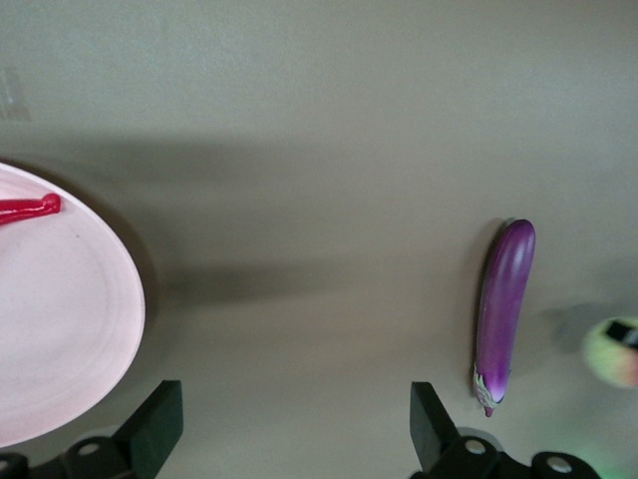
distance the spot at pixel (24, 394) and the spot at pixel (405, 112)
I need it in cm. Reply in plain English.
Straight-line distance, the spot at pixel (24, 394) to the spot at pixel (405, 112): 36.0 centimetres.
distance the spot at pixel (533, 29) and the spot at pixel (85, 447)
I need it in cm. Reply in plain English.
Straight-line distance, the spot at pixel (533, 29) to the spot at pixel (85, 447): 42.3 centimetres.
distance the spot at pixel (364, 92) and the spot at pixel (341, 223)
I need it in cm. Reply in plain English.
Straight-line distance, the spot at pixel (364, 92) to the spot at pixel (341, 223): 10.7 centimetres.
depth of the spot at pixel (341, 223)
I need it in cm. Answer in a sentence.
The camera is separated from the spot at pixel (341, 223) by 33.3 centimetres.
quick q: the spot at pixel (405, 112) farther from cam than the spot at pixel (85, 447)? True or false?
True
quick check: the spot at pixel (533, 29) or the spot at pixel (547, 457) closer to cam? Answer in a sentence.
Between the spot at pixel (533, 29) and the spot at pixel (547, 457), the one more in the foreground is the spot at pixel (547, 457).
